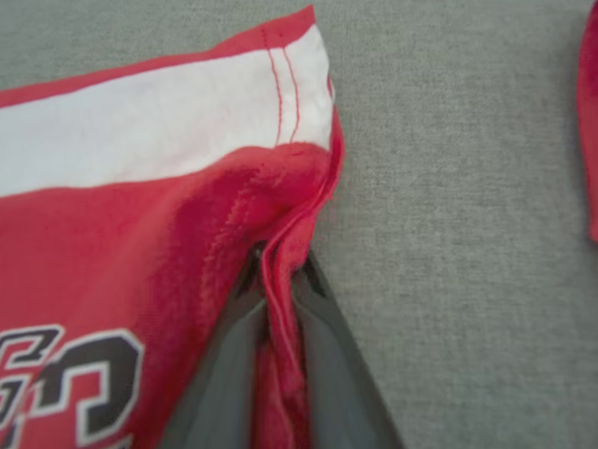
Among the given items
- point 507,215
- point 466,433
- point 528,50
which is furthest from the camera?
point 528,50

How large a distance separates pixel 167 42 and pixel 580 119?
15.1cm

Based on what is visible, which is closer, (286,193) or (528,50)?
(286,193)

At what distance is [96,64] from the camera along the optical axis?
0.415 feet

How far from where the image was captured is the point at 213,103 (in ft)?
0.351

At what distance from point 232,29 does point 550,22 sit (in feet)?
0.426

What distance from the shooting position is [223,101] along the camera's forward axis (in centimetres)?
10.7

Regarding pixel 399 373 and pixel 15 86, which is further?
pixel 15 86

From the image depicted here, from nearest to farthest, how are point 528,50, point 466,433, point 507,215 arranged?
point 466,433, point 507,215, point 528,50

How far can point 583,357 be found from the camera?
0.290 feet

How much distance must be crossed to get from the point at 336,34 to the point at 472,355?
0.123m

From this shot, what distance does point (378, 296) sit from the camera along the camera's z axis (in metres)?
0.093

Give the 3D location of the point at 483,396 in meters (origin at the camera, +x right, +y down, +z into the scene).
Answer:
(0.045, 0.042, 0.085)

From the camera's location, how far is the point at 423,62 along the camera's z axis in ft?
0.417

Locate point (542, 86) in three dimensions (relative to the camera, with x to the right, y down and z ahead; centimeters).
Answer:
(8.6, -4.9, 12.3)

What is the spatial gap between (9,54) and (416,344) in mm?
196

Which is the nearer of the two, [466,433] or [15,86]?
[466,433]

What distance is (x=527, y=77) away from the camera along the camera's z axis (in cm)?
12.4

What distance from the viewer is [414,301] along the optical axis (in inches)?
3.65

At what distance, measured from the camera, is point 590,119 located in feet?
0.356

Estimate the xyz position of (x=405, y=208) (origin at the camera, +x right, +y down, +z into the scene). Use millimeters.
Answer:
(32, -5, 103)

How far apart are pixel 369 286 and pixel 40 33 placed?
17.8 centimetres

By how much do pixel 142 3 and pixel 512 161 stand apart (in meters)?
0.169
